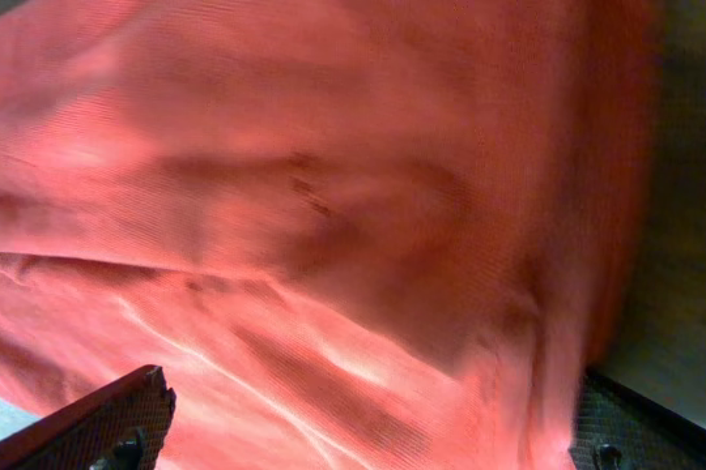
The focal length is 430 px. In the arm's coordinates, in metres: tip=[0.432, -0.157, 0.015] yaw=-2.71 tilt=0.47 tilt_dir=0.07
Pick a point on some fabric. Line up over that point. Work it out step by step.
Fabric: pixel (298, 195)
Where the gripper would land: (395, 351)
Gap right in the image: about -0.031 m
Gap up in the image: about 0.037 m
Image right, in the arm's axes = (cos(yaw), sin(yaw)) = (cos(-2.71), sin(-2.71)) = (-0.908, -0.418)
Image up, in the arm's axes = (-sin(yaw), cos(yaw)) = (0.418, -0.908)
Move = gap right * image right + gap up * image up = -0.031 * (-0.908, -0.418) + 0.037 * (0.418, -0.908) = (0.044, -0.021) m
New position = tip + move = (0.432, -0.157) + (0.044, -0.021) = (0.476, -0.178) m
Length of the move = sqrt(0.044^2 + (-0.021)^2) = 0.049 m
Lined up before the move (within 0.02 m)? 0.049 >= 0.02, so no
